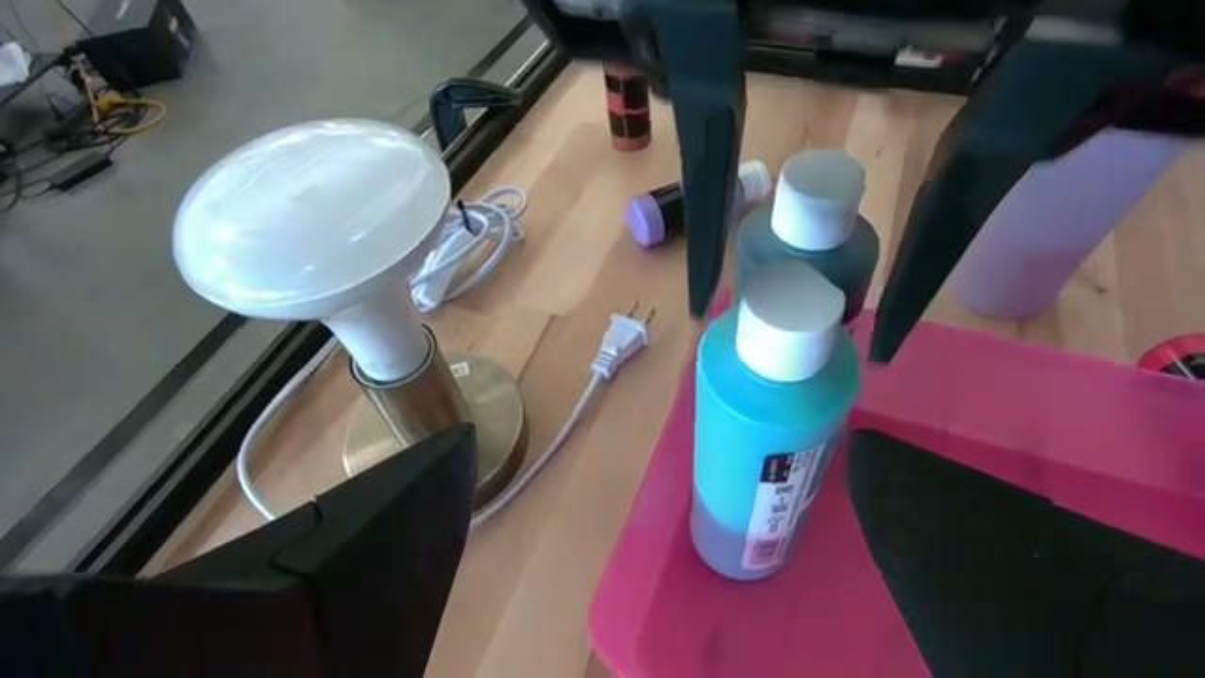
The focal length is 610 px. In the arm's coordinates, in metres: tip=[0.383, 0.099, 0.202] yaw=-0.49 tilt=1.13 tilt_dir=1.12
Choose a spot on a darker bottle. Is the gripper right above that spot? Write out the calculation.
Darker bottle: pixel (812, 245)
Where the gripper would land: below the picture
Error right in the picture ~ 0.055 m
Error up in the picture ~ 0.103 m
Picture right, in the arm's axes = (cos(yaw), sin(yaw)) = (cos(-0.49), sin(-0.49)) = (0.882, -0.471)
Picture up, in the arm's axes = (-sin(yaw), cos(yaw)) = (0.471, 0.882)
Move = error right * picture right + error up * picture up = 0.055 * (0.882, -0.471) + 0.103 * (0.471, 0.882) = (0.097, 0.065) m
New position = tip + move = (0.383, 0.099) + (0.097, 0.065) = (0.480, 0.164) m
Length of the move = sqrt(0.097**2 + 0.065**2) = 0.117 m
Lined up (within 0.02 m)? 0.117 >= 0.02, so no
